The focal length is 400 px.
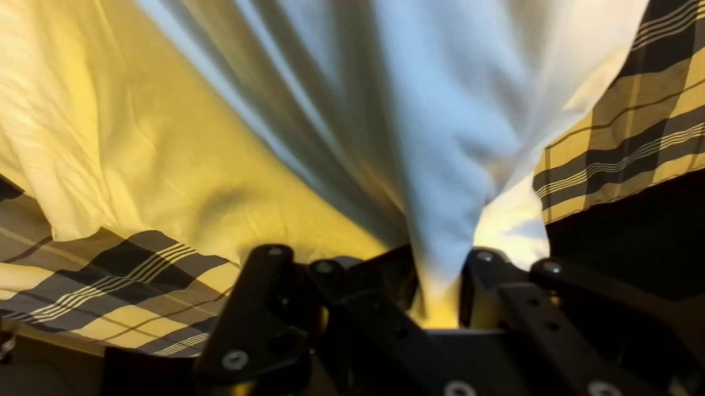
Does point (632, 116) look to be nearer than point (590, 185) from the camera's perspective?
Yes

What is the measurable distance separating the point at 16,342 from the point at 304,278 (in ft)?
7.541

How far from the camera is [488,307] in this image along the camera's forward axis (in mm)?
109

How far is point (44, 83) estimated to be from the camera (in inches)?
17.09

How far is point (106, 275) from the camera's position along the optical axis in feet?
2.321

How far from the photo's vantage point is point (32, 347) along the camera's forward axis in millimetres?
1830

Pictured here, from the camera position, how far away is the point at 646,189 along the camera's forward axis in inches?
36.43

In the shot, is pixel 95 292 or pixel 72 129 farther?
pixel 95 292

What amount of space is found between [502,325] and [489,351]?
1.4 cm

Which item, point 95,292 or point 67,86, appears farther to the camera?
point 95,292

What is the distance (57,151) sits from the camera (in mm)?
493

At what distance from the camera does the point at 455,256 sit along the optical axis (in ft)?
0.407

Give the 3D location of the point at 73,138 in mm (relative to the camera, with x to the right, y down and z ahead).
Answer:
(-341, -74, 488)

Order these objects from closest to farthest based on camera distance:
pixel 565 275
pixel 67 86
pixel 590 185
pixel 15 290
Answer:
pixel 565 275, pixel 67 86, pixel 15 290, pixel 590 185

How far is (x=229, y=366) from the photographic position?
8.3 cm

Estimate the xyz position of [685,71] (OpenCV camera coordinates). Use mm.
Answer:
(510, -199, 626)

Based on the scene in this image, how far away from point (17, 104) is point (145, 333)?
0.619m

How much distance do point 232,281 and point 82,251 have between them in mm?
260

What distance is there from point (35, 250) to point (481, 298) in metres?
0.733

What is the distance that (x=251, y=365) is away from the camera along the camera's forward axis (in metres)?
0.084

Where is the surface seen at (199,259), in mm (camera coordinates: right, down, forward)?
(-282, 108, 727)

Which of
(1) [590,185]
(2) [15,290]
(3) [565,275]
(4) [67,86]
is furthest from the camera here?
(1) [590,185]

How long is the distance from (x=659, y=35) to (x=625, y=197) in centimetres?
50.9
